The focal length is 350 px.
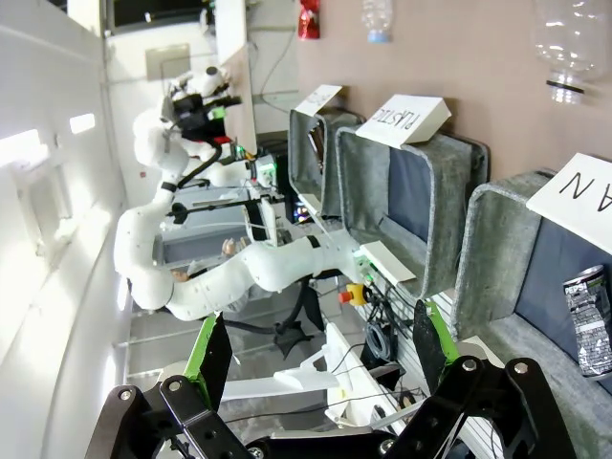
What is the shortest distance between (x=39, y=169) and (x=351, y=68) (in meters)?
2.881

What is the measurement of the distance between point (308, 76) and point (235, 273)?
1.964ft

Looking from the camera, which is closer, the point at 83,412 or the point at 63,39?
the point at 83,412

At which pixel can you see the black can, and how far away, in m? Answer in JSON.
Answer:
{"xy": [590, 320], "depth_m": 0.255}

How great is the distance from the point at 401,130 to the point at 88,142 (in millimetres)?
4526

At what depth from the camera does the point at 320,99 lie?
754 mm

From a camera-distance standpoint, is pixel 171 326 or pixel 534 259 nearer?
pixel 534 259

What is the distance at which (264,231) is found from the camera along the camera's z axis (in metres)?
2.497

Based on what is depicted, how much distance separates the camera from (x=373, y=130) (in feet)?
1.664

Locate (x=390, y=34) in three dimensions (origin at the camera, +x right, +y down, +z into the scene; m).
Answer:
(0.151, -0.361, 0.540)

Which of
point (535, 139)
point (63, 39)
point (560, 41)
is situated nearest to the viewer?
point (560, 41)

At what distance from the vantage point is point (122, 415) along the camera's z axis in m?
0.082

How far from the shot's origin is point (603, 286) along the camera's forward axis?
0.816 ft

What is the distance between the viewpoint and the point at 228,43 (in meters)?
2.064

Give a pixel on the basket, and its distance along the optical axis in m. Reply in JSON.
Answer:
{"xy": [491, 249], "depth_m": 0.380}

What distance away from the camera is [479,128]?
1.363 ft

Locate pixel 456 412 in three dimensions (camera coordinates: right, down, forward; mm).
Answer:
(40, 47, 79)

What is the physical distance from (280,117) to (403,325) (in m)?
1.509

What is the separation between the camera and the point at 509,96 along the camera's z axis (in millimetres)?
350
